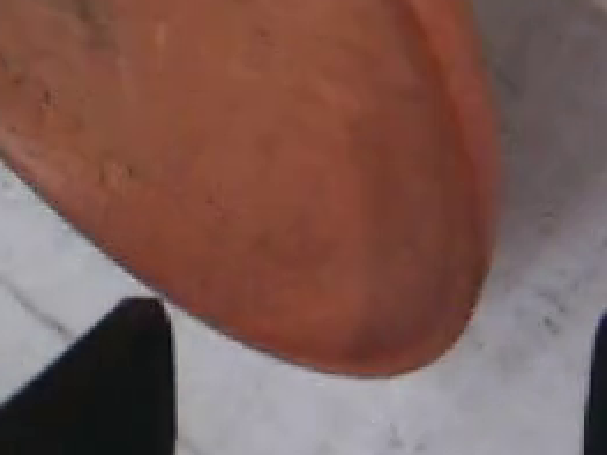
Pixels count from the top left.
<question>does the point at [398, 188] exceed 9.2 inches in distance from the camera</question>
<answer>No</answer>
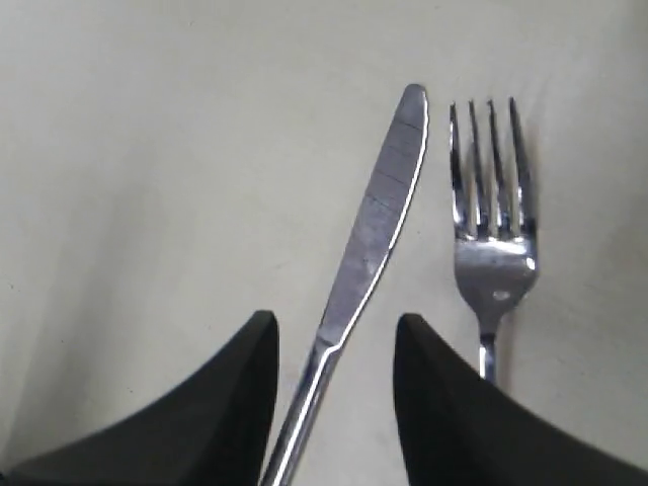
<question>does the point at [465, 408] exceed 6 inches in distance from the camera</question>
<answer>No</answer>
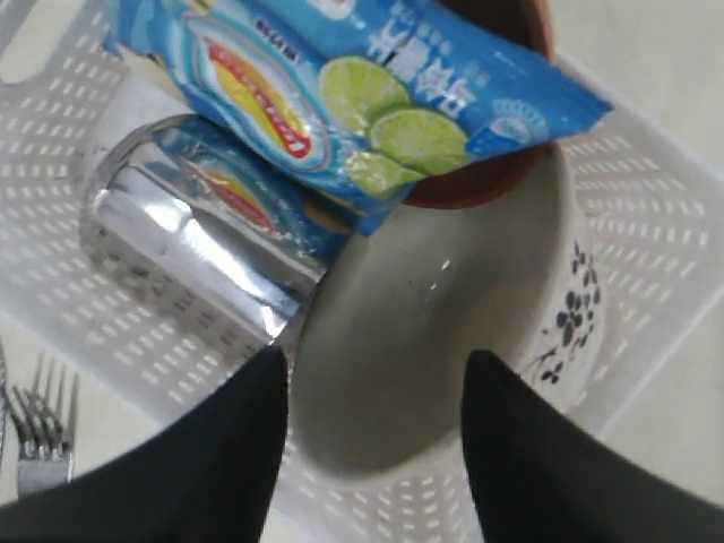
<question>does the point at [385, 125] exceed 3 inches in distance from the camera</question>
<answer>Yes</answer>
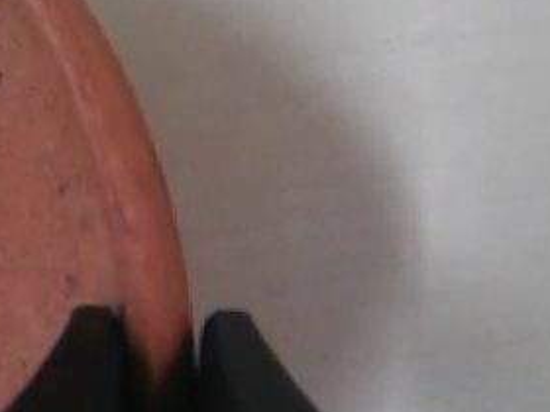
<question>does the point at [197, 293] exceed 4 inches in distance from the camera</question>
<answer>Yes</answer>
